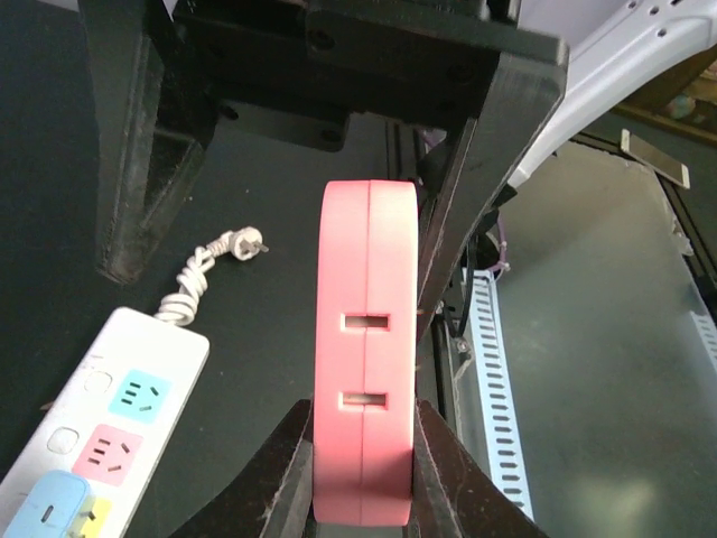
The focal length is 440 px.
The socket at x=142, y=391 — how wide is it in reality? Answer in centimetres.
~3.2 cm.
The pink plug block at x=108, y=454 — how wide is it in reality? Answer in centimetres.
~3.2 cm.
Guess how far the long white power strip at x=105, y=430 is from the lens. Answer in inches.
~11.9 in.
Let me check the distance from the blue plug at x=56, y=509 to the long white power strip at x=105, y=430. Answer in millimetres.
~65 mm.
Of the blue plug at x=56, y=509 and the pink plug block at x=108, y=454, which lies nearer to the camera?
The blue plug.
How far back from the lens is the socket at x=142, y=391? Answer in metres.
~0.323 m.
